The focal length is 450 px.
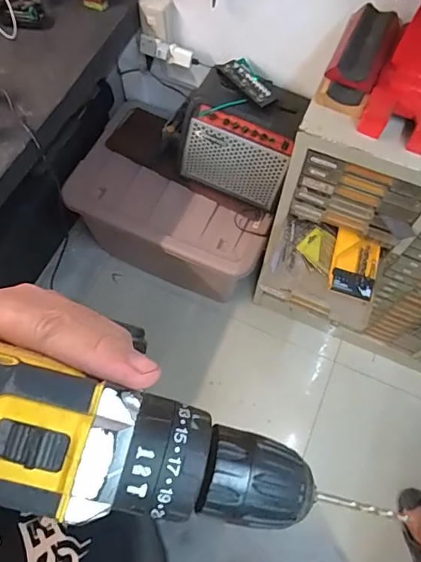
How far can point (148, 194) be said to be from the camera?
129.2 cm

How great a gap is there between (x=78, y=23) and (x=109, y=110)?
48.5 centimetres

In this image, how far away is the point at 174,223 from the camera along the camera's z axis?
4.291 feet

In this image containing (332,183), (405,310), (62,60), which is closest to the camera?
(332,183)

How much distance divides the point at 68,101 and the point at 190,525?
0.879 m

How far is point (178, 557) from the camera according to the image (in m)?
0.337

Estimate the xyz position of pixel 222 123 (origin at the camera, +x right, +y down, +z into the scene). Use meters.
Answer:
(0.030, -0.387, 1.076)

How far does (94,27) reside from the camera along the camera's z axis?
1.038m

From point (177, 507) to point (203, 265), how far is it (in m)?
1.071

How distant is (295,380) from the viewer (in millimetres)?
1567

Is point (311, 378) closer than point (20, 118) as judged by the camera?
No

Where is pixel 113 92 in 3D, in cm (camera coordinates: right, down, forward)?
(-32.4, -63.1, 146.3)

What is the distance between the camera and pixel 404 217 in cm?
84.7

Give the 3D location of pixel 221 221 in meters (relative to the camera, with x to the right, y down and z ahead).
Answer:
(0.033, -0.175, 1.284)

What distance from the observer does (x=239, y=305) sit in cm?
156.5

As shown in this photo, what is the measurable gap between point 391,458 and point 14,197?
1407 millimetres

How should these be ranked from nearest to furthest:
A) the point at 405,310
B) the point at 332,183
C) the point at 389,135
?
the point at 389,135 < the point at 332,183 < the point at 405,310

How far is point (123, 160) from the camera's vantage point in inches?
52.46

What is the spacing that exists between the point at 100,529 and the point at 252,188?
102.9 cm

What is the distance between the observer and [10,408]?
171 mm

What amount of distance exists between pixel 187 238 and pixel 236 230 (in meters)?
0.144

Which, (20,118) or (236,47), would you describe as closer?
(20,118)

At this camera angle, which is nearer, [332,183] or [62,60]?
[332,183]
